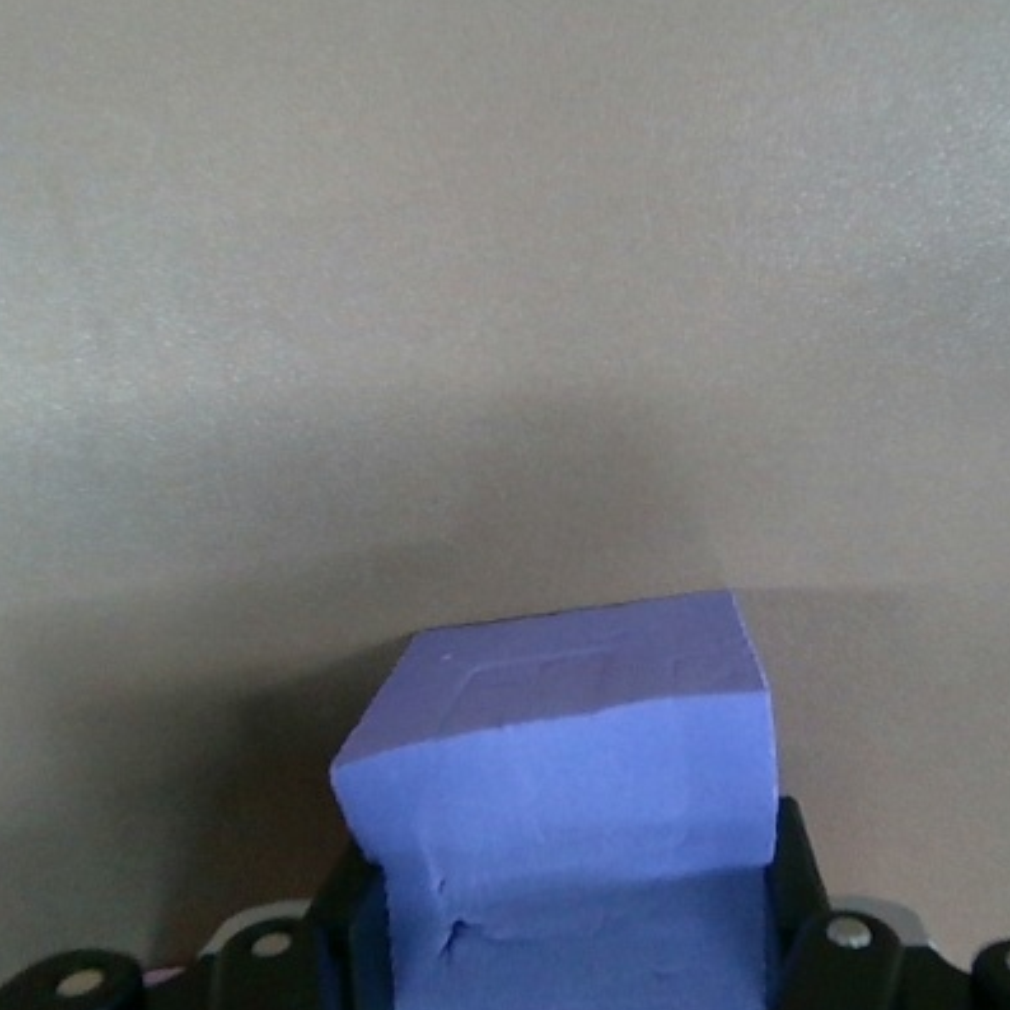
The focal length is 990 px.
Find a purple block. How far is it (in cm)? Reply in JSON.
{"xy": [555, 784], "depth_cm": 12.8}
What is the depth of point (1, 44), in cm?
17.7
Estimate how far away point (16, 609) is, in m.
0.193
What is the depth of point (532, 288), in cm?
17.9
